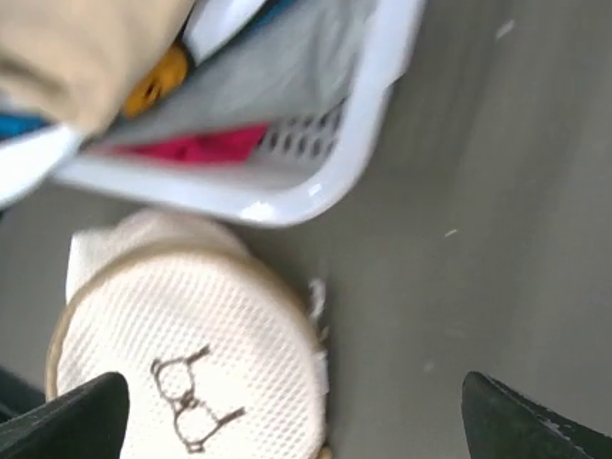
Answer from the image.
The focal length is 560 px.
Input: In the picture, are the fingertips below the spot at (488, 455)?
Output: No.
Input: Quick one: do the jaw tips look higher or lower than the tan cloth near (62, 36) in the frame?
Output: Lower.
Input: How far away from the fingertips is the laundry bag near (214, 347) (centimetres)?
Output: 15.6 cm.
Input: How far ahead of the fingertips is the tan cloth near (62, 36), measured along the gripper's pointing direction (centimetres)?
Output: 17.0 cm.
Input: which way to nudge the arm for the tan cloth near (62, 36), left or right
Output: Left.
